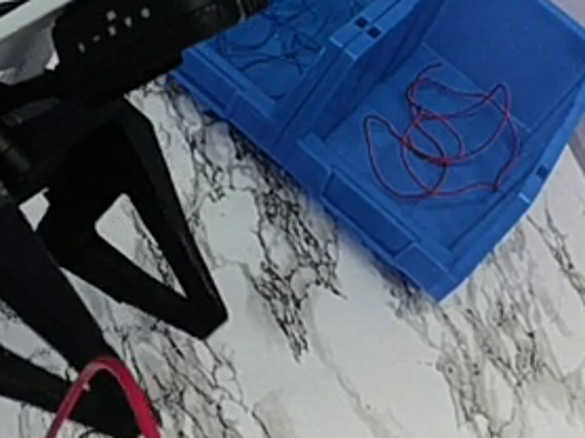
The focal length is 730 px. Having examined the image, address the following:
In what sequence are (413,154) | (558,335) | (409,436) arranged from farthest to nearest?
(413,154) > (558,335) > (409,436)

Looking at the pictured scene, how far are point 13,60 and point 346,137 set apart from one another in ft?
1.25

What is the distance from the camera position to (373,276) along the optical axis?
1.652 ft

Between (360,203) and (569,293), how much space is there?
0.21m

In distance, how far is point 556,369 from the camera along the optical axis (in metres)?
0.52

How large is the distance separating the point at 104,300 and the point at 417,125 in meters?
0.29

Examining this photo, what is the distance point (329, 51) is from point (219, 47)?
0.14 meters

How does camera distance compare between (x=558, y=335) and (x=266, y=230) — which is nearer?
(x=266, y=230)

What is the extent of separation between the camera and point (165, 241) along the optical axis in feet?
0.80

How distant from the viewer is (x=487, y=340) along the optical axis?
509 mm

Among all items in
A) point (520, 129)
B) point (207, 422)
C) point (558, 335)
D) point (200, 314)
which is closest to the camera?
point (200, 314)

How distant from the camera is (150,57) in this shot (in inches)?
6.67

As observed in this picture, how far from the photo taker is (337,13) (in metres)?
0.62

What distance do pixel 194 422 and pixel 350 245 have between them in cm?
16.8

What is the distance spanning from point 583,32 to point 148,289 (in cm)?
43.8

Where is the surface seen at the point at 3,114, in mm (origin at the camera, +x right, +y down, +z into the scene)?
(-83, -29, 195)

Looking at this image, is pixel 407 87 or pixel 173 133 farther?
pixel 407 87

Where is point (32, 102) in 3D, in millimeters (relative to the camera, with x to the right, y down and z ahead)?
(-77, -34, 205)

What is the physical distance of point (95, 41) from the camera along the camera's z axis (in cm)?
16.8

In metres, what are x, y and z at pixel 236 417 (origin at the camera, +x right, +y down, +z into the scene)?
(-0.031, 0.119, 0.424)

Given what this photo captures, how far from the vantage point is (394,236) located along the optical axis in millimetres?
473

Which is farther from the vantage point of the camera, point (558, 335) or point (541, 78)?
point (541, 78)

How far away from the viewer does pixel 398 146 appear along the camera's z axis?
566mm
